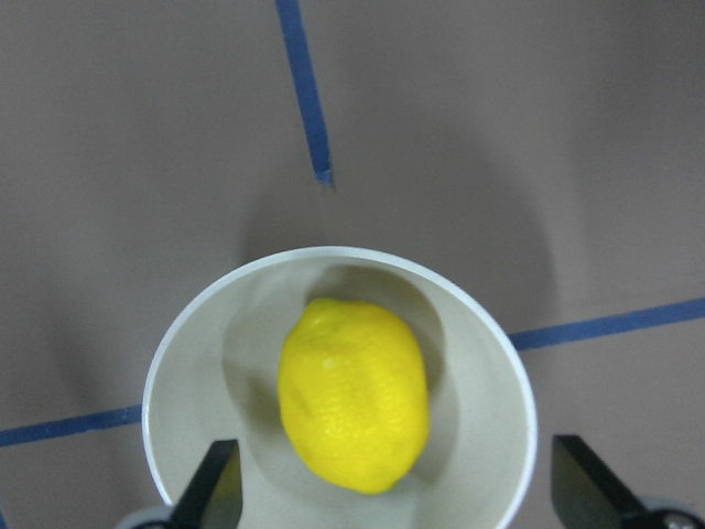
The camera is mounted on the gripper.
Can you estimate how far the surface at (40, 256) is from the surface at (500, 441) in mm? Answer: 238 mm
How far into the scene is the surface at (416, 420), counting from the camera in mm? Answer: 209 mm
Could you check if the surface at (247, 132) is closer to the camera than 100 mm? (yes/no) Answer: no
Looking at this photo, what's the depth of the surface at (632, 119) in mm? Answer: 225 mm
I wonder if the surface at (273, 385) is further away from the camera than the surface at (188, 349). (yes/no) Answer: yes
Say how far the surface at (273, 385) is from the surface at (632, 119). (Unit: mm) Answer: 208 mm
